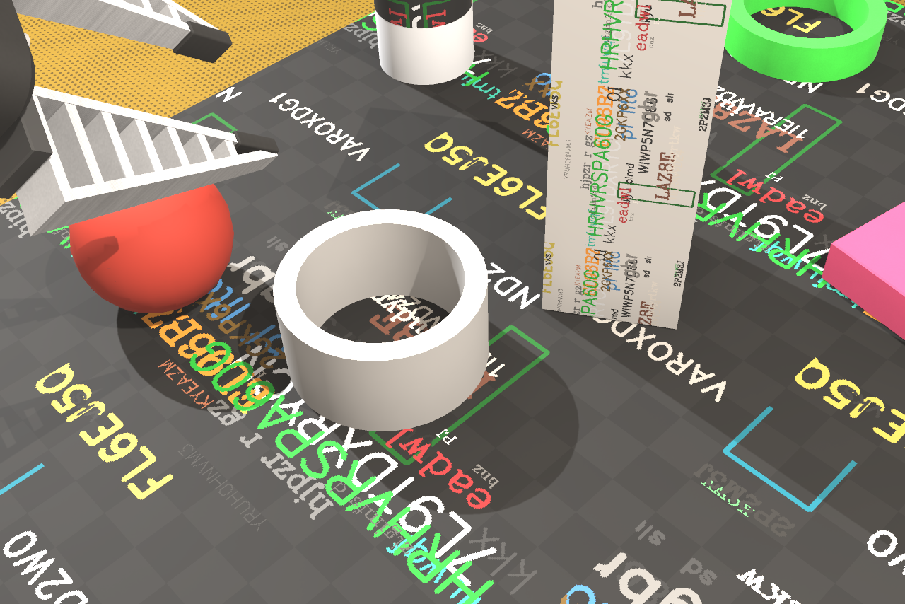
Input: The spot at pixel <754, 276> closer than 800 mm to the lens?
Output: Yep.
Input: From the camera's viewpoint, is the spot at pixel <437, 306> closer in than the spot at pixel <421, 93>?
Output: Yep.
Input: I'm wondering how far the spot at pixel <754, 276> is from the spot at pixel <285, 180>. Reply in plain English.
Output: Straight-line distance, the spot at pixel <285, 180> to the spot at pixel <754, 276>: 261 mm.
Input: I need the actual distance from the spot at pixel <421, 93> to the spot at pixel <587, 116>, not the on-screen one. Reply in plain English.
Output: Measured in 3D, the distance from the spot at pixel <421, 93> to the spot at pixel <587, 116> is 237 mm.
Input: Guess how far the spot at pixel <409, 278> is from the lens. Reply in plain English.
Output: Relative to the camera, the spot at pixel <409, 278> sits at a depth of 544 mm.
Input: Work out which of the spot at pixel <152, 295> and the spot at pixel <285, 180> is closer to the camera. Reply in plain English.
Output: Of the spot at pixel <152, 295> and the spot at pixel <285, 180>, nearest the camera position is the spot at pixel <152, 295>.
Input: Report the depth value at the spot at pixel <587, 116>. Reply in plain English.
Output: The distance between the camera and the spot at pixel <587, 116> comes out to 455 mm.
